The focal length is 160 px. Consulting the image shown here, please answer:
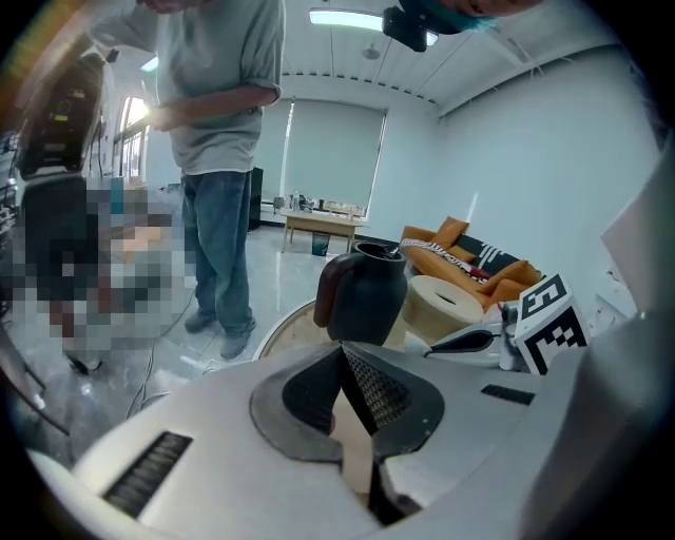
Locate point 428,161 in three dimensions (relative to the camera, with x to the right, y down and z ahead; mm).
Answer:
(1801, -2108, 2589)

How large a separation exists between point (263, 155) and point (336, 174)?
156.9cm

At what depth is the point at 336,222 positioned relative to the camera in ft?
5.993

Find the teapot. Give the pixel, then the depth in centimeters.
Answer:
[364,293], 23.9 centimeters

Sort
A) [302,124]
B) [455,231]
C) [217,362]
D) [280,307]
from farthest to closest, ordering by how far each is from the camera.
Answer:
1. [302,124]
2. [455,231]
3. [280,307]
4. [217,362]

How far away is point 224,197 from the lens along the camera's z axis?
472 mm

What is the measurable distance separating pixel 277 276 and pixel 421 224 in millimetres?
2886

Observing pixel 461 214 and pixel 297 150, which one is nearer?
pixel 461 214

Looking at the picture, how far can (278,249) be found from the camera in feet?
6.643

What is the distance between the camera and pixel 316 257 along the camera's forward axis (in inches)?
78.17

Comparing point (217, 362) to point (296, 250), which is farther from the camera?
point (296, 250)

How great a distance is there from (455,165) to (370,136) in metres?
1.630

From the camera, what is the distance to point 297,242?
2445mm

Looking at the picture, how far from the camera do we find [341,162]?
108.85 inches

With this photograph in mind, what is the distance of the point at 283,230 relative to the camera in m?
2.935

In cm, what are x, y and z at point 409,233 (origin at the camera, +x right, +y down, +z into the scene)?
(105.6, -50.0, 221.8)

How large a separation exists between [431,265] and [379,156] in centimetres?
240.2

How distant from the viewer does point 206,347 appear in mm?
646
